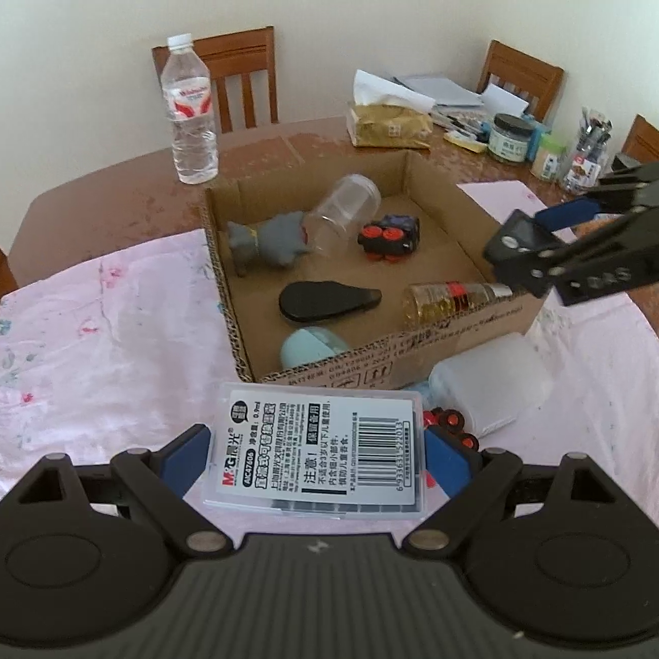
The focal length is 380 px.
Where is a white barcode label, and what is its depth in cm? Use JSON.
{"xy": [281, 444], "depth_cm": 14.1}
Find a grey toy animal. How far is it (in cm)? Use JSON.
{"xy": [275, 241], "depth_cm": 32.6}
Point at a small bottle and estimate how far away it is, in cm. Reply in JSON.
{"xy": [185, 76], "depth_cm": 36.9}
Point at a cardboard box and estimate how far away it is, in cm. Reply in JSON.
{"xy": [391, 358], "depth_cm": 24.4}
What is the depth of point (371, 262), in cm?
36.3
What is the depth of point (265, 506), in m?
0.129
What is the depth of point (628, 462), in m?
0.243
